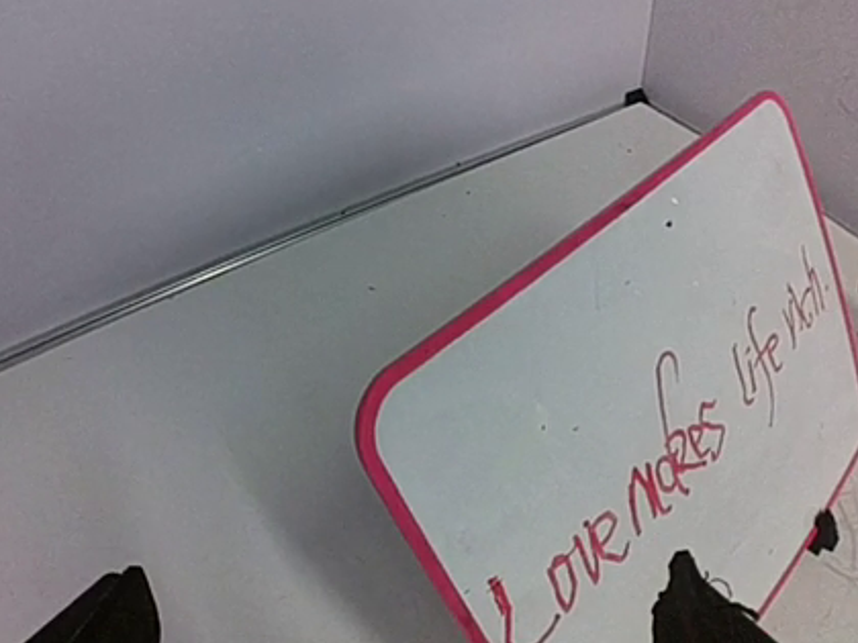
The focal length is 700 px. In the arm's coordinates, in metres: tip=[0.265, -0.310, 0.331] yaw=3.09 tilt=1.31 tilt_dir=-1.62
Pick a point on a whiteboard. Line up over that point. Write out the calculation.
Whiteboard: at (650, 399)
Spot straight below the gripper: below the image
Error right in the image ≈ 0.110 m
Error up in the image ≈ 0.152 m
Image right, in the arm's axes = (cos(yaw), sin(yaw)) = (cos(3.09), sin(3.09)) = (-0.999, 0.052)
Image up, in the arm's axes = (-sin(yaw), cos(yaw)) = (-0.052, -0.999)
Move = error right · image right + error up · image up = 0.110 · (-0.999, 0.052) + 0.152 · (-0.052, -0.999) = (-0.118, -0.146) m
New position = tip + move = (0.265, -0.310) + (-0.118, -0.146) = (0.147, -0.456) m
Distance to move = √((-0.118)² + (-0.146)²) = 0.188 m
Lined up before the move (within 0.02 m)? 0.188 ≥ 0.02, so no
